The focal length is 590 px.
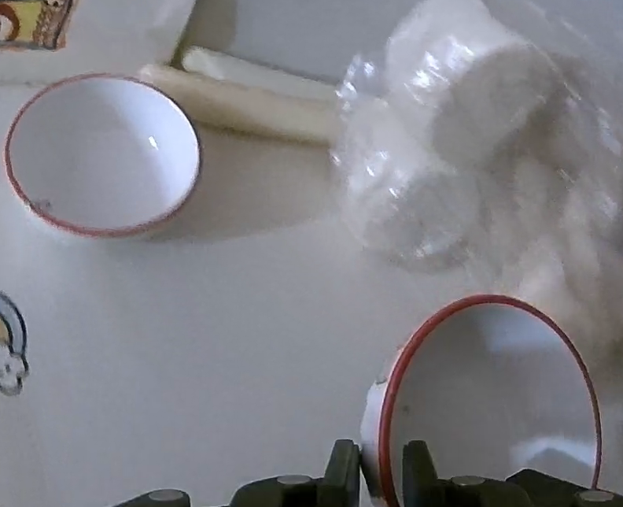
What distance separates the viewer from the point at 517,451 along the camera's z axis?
0.18 metres

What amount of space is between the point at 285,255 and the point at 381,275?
0.181ft

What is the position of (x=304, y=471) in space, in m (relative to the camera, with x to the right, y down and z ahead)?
(-0.004, 0.096, 0.248)

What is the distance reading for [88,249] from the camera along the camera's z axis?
26.1cm

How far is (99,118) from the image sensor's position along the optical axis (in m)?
0.27

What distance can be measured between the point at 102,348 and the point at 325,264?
12.3 cm

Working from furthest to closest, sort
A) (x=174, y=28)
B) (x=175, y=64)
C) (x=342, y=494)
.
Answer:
(x=175, y=64)
(x=174, y=28)
(x=342, y=494)

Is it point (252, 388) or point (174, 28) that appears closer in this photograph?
point (252, 388)

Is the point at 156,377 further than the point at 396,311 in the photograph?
No

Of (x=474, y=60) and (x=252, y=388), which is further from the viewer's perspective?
(x=252, y=388)

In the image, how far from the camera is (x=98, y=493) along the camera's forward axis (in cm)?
21.0

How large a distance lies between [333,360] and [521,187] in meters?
0.12

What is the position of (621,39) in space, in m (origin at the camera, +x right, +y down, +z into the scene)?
(0.144, -0.106, 0.240)

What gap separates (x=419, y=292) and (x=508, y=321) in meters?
0.14

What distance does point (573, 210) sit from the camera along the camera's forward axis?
249 mm

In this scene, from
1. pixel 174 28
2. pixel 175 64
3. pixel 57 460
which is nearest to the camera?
pixel 57 460

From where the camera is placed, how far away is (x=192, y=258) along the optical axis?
0.28m

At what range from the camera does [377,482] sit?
0.460ft

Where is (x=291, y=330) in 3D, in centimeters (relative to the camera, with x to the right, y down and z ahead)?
(-1.0, 3.7, 28.1)

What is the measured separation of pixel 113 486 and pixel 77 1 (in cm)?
22.5

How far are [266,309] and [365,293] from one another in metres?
0.06

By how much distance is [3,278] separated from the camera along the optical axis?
0.24 m

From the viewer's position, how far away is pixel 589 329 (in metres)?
0.26
